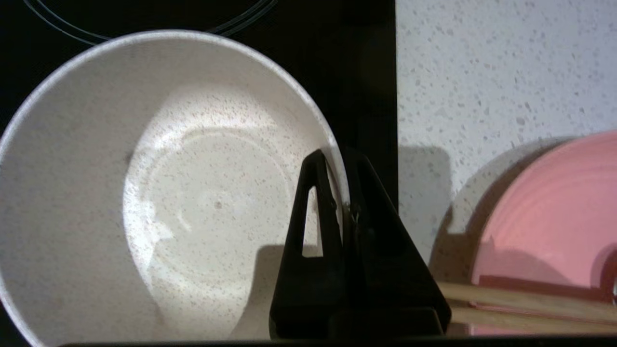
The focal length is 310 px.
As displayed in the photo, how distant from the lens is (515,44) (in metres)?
0.198

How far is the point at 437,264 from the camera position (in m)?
0.158

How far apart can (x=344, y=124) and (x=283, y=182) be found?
47 mm

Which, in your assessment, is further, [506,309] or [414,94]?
[414,94]

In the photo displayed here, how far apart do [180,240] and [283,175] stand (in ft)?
0.214

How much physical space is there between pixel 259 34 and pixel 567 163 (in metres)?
0.182

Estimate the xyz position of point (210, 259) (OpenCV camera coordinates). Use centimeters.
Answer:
(-5.2, 4.2, 16.5)

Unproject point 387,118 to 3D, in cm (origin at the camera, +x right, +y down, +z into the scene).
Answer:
(4.5, -3.4, 17.5)

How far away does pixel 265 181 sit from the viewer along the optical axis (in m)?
0.167

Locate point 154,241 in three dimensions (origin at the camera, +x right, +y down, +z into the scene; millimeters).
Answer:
(-82, 34, 166)

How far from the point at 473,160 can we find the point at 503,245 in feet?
0.163

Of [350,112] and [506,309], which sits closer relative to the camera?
[506,309]

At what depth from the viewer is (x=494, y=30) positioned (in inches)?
7.92

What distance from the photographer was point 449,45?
0.197 m

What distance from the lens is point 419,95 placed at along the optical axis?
0.609 ft

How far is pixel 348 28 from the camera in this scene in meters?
0.191

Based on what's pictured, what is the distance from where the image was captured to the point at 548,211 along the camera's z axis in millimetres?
159

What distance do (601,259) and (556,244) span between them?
0.024 m

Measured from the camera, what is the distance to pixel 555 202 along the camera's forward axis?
0.160m

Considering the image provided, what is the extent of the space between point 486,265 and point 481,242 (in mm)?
15

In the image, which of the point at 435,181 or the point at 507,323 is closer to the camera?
the point at 507,323
